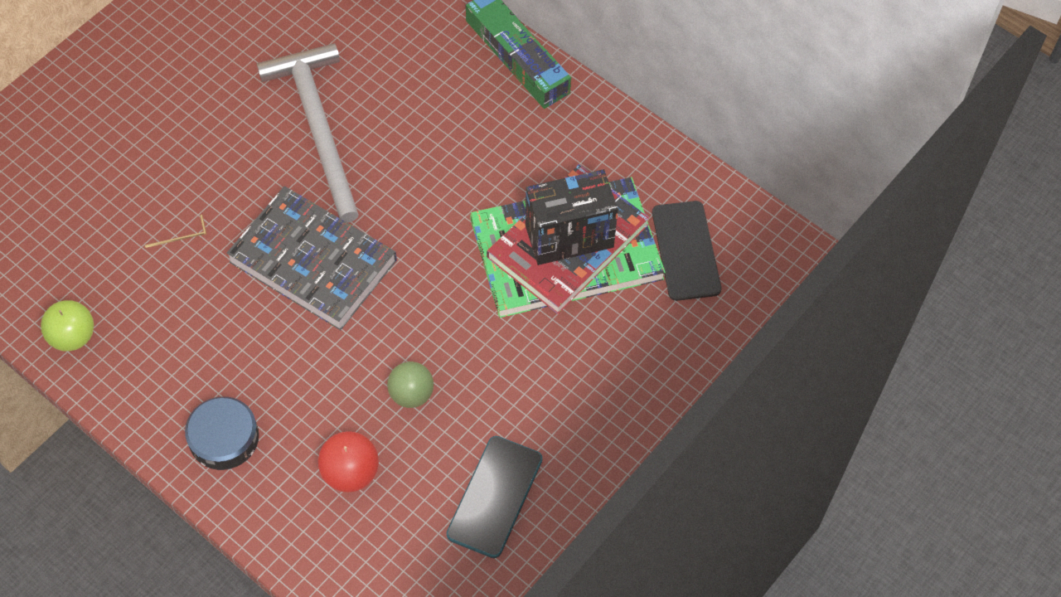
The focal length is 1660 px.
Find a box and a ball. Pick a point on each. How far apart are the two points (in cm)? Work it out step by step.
Box: pixel (570, 216), depth ≈ 202.1 cm
Ball: pixel (410, 385), depth ≈ 199.9 cm
Gap across the image ≈ 28.1 cm
Depth gap = 202.1 - 199.9 = 2.2 cm
Total distance = √(gap across the image² + depth gap²) = √(28.1² + 2.2²) = 28.2 cm
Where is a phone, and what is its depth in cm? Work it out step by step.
Position in the image: (686, 250)
Opposite edges: (661, 255), (711, 245)
Size in the image = √((711 - 661)² + (255 - 245)²) = 51 px
Actual size ≈ 6.7 cm
Distance = focal length × actual size / size in the image = 1660 × 6.7 / 51 = 218.1 cm
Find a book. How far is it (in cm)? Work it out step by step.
Position in the image: (312, 257)
Opposite edges: (253, 221), (370, 292)
Size in the image = √((370 - 253)² + (292 - 221)²) = 137 px
Actual size ≈ 18.5 cm
Distance = focal length × actual size / size in the image = 1660 × 18.5 / 137 = 224.2 cm
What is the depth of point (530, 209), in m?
2.044
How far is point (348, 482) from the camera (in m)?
1.944
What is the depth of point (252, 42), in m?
2.305
